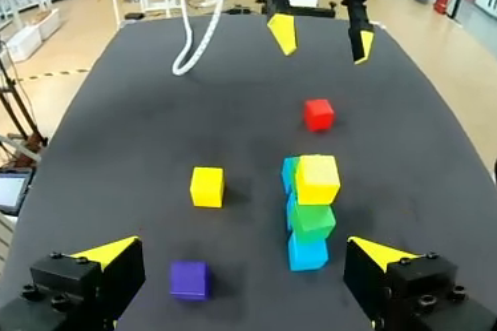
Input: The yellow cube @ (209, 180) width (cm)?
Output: 3.3 centimetres wide.
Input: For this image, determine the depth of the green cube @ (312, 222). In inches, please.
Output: It's about 8.7 inches away.
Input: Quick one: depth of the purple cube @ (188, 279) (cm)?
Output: 21.0 centimetres or so.
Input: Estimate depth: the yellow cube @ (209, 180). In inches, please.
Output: Somewhere near 11.0 inches.
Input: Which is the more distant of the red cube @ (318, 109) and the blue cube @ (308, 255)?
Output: Looks like the red cube.
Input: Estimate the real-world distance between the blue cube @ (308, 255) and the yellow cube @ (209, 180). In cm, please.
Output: Looks like 12.3 centimetres.
